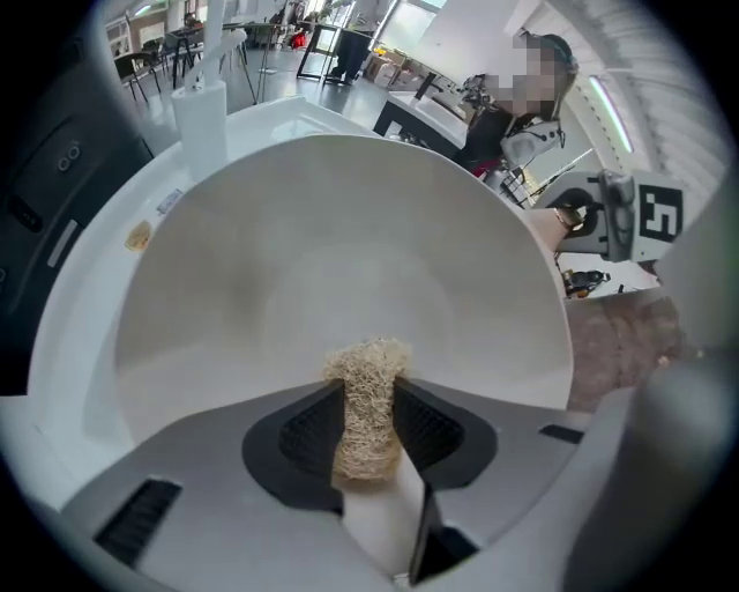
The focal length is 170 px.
Input: Point to the round cream-coloured pan, then give the depth in mm. Don't guess: give "None" if it isn't shown.
Output: (345,253), 189 millimeters
